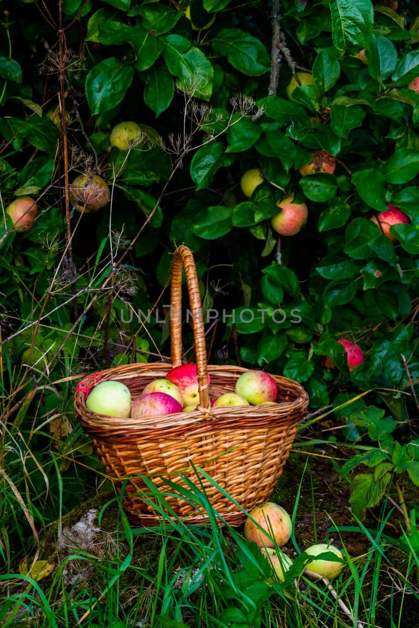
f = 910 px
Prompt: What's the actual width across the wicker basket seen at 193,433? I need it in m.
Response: Roughly 0.27 m.

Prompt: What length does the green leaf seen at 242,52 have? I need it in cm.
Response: I'd guess 11 cm.

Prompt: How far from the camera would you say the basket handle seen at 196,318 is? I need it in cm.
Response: I'd estimate 128 cm.

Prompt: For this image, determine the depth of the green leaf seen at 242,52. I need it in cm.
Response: Maybe 157 cm.

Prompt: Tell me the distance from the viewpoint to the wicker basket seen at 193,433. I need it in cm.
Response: Roughly 125 cm from the viewpoint.

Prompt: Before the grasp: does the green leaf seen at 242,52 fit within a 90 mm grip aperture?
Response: Yes

